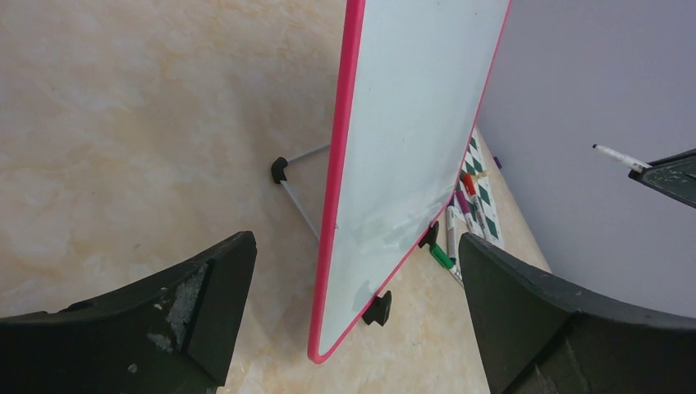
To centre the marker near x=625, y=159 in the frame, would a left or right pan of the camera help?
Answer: right
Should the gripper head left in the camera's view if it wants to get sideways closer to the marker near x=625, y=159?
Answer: no
